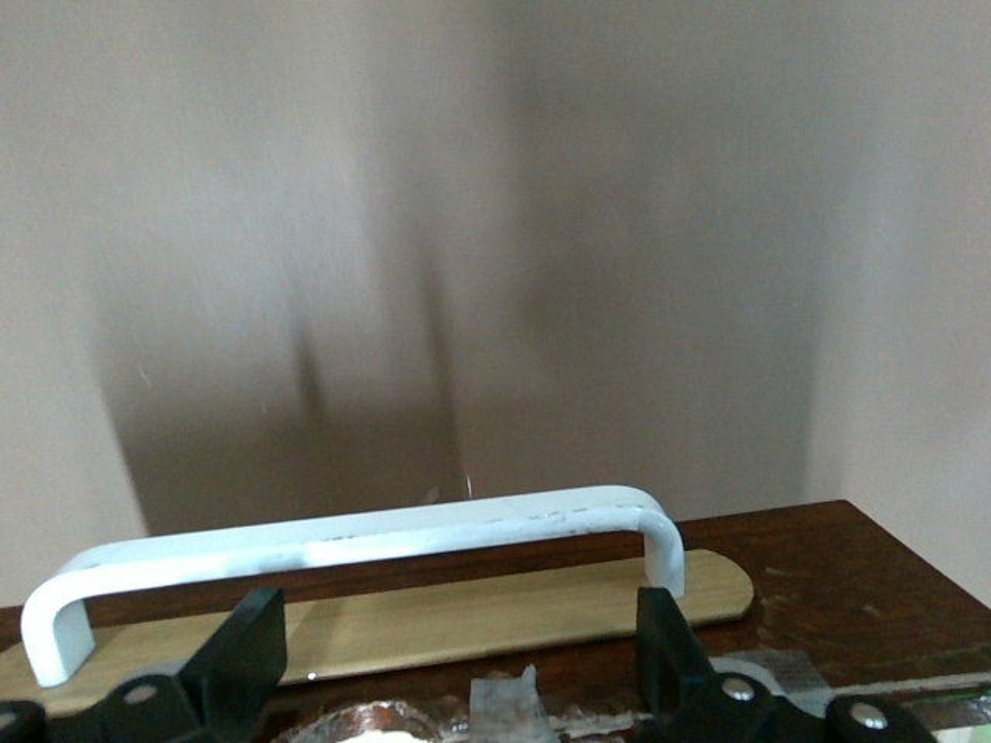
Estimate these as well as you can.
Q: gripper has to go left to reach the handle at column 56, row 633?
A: yes
